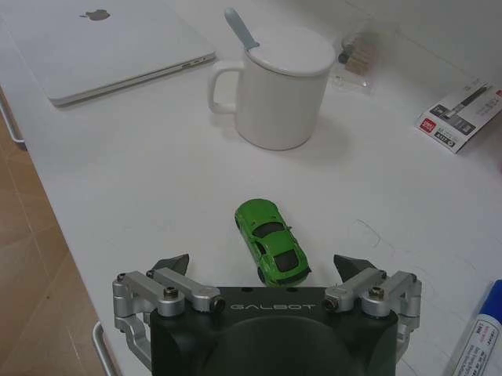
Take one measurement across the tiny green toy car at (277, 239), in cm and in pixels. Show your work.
True span ≈ 3.7 cm
Opposite edges: (250, 252), (292, 233)
Span in pixels = sqrt((292 - 250)^2 + (252 - 233)^2) = 46 px
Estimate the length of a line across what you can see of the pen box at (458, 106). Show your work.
True span ≈ 6.0 cm
Opposite edges: (447, 95), (480, 129)
Span in pixels = sqrt((480 - 447)^2 + (129 - 95)^2) = 47 px
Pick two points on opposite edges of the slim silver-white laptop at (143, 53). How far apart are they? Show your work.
True span ≈ 23.7 cm
Opposite edges: (20, 53), (214, 53)
Span in pixels = 214 - 20 = 194 px
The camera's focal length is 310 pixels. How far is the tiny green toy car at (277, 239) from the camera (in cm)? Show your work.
Distance = focal length * true span / span in pixels = 310 * 3.7 / 46 = 24.9 cm
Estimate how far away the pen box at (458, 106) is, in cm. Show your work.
Distance = focal length * true span / span in pixels = 310 * 6.0 / 47 = 39.6 cm
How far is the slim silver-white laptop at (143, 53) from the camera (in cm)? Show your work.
Distance = focal length * true span / span in pixels = 310 * 23.7 / 194 = 37.9 cm
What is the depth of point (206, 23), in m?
0.477
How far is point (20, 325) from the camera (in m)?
0.889
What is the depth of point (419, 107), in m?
0.405
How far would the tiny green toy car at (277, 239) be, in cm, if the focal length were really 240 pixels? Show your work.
Distance = focal length * true span / span in pixels = 240 * 3.7 / 46 = 19.3 cm
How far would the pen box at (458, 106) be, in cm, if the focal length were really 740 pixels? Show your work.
Distance = focal length * true span / span in pixels = 740 * 6.0 / 47 = 94.5 cm
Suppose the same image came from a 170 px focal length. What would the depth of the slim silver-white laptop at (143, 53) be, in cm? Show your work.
Distance = focal length * true span / span in pixels = 170 * 23.7 / 194 = 20.8 cm
